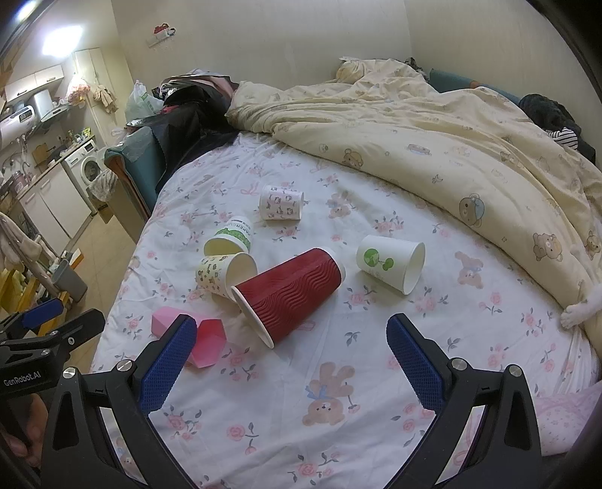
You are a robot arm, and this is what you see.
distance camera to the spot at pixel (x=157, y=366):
7.1cm.
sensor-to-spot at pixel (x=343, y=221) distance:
41.5cm.
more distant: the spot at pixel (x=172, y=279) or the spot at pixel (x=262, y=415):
The spot at pixel (x=172, y=279).
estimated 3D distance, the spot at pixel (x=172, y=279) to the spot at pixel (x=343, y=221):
33.0cm.
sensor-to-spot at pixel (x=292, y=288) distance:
25.2cm.
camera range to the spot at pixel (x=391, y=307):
27.9cm.
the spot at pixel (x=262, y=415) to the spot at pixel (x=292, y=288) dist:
15.2cm.
